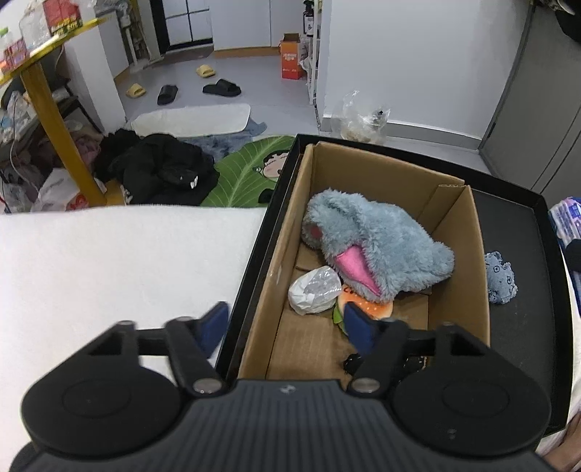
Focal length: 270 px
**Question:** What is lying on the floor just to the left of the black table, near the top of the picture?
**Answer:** A green leaf-patterned mat

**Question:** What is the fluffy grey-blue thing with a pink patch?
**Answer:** A plush toy

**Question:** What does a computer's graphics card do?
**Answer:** It produces the images that are shown on the screen.

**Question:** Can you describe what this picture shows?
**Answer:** A robot gripper is over an open cardboard box holding a fluffy plush toy and a few small items on a black table, with shoes, clothes and mats on the floor behind.

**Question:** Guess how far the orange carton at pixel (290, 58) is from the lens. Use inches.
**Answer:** 53.8 in.

